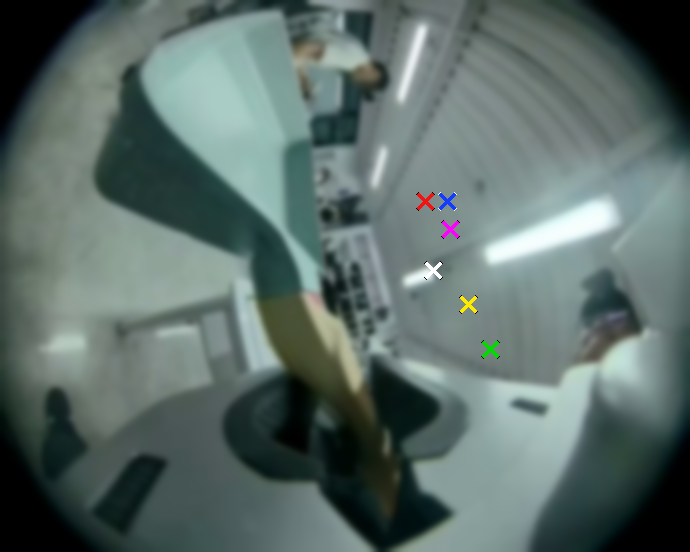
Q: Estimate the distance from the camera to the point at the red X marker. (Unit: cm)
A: 260 cm
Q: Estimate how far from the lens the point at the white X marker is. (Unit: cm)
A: 236 cm
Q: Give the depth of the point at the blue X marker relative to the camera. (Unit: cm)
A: 208 cm
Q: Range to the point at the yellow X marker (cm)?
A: 212 cm
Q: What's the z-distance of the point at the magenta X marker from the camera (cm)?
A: 221 cm
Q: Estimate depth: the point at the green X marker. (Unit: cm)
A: 172 cm
